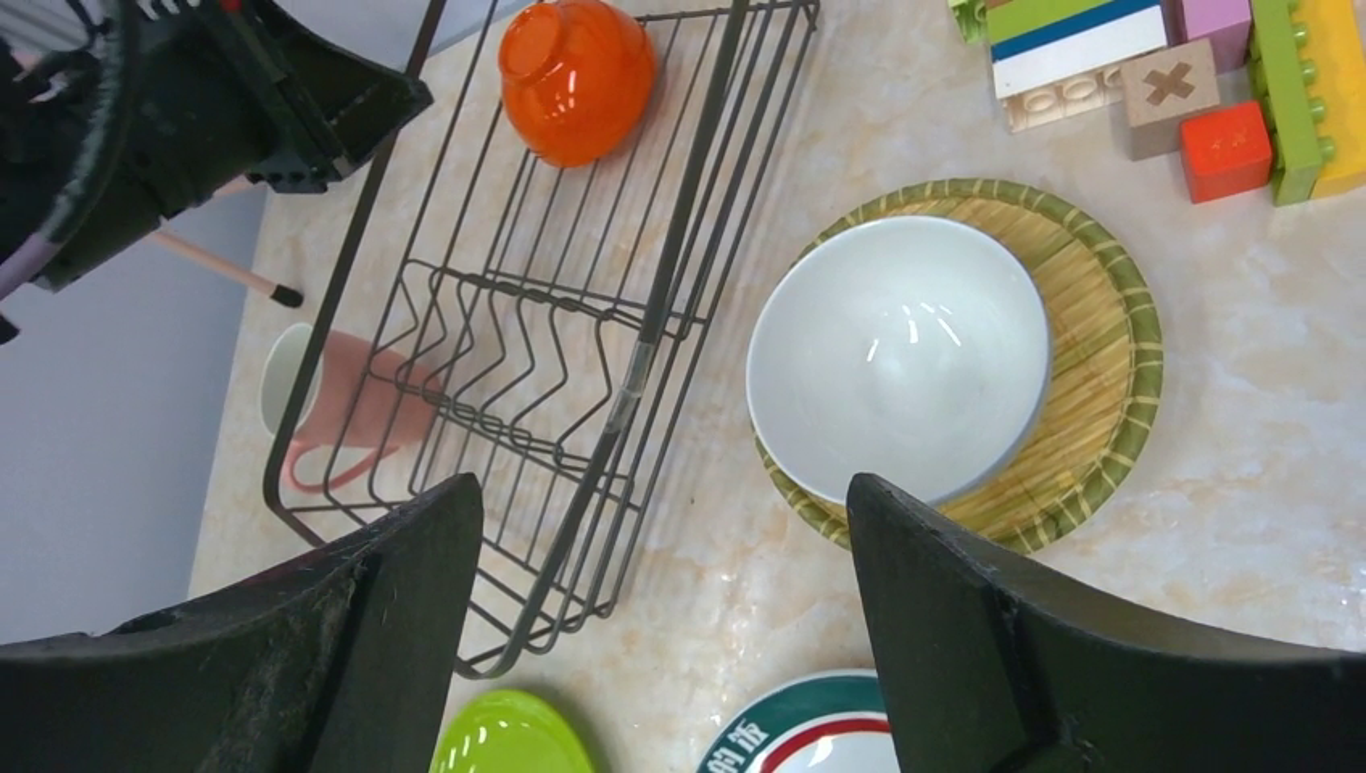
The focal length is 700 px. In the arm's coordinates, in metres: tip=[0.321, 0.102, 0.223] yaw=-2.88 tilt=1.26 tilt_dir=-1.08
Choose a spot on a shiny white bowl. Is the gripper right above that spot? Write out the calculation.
Shiny white bowl: at (898, 345)
Spot straight below the gripper: (932, 557)
Offset right in the picture ≈ 0.003 m
Offset up in the picture ≈ 0.091 m
Picture right, in the arm's axes = (cos(yaw), sin(yaw)) = (cos(-2.88), sin(-2.88)) = (-0.966, -0.259)
Picture up, in the arm's axes = (-sin(yaw), cos(yaw)) = (0.259, -0.966)
Move = offset right × picture right + offset up × picture up = 0.003 × (-0.966, -0.259) + 0.091 × (0.259, -0.966) = (0.021, -0.089) m
New position = tip + move = (0.321, 0.102) + (0.021, -0.089) = (0.342, 0.013) m
Distance to move = √(0.021² + (-0.089)²) = 0.091 m
Lined up (within 0.02 m)? 0.091 ≥ 0.02, so no
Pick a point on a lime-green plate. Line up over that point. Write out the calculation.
Lime-green plate: at (509, 736)
Spot straight below the gripper: (932, 557)
Offset right in the picture ≈ -0.259 m
Offset up in the picture ≈ -0.095 m
Picture right, in the arm's axes = (cos(yaw), sin(yaw)) = (cos(-2.88), sin(-2.88)) = (-0.966, -0.259)
Picture up, in the arm's axes = (-sin(yaw), cos(yaw)) = (0.259, -0.966)
Move = offset right × picture right + offset up × picture up = -0.259 × (-0.966, -0.259) + (-0.095) × (0.259, -0.966) = (0.226, 0.159) m
New position = tip + move = (0.321, 0.102) + (0.226, 0.159) = (0.547, 0.261) m
Distance to move = √(0.226² + 0.159²) = 0.276 m
Lined up to begin with (within 0.02 m)? 0.276 ≥ 0.02, so no
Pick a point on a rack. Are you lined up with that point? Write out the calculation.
Rack: at (556, 290)
Spot straight below the gripper: (932, 557)
Offset right in the picture ≈ -0.239 m
Offset up in the picture ≈ 0.194 m
Picture right, in the arm's axes = (cos(yaw), sin(yaw)) = (cos(-2.88), sin(-2.88)) = (-0.966, -0.259)
Picture up, in the arm's axes = (-sin(yaw), cos(yaw)) = (0.259, -0.966)
Move = offset right × picture right + offset up × picture up = -0.239 × (-0.966, -0.259) + 0.194 × (0.259, -0.966) = (0.281, -0.126) m
New position = tip + move = (0.321, 0.102) + (0.281, -0.126) = (0.602, -0.024) m
Distance to move = √(0.281² + (-0.126)²) = 0.308 m
Lined up (within 0.02 m)? 0.308 ≥ 0.02, so no
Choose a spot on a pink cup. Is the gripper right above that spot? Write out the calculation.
Pink cup: at (390, 417)
Spot straight below the gripper: (932, 557)
Offset right in the picture ≈ -0.350 m
Offset up in the picture ≈ 0.107 m
Picture right, in the arm's axes = (cos(yaw), sin(yaw)) = (cos(-2.88), sin(-2.88)) = (-0.966, -0.259)
Picture up, in the arm's axes = (-sin(yaw), cos(yaw)) = (0.259, -0.966)
Move = offset right × picture right + offset up × picture up = -0.350 × (-0.966, -0.259) + 0.107 × (0.259, -0.966) = (0.366, -0.013) m
New position = tip + move = (0.321, 0.102) + (0.366, -0.013) = (0.687, 0.089) m
Distance to move = √(0.366² + (-0.013)²) = 0.366 m
Lined up (within 0.02 m)? 0.366 ≥ 0.02, so no
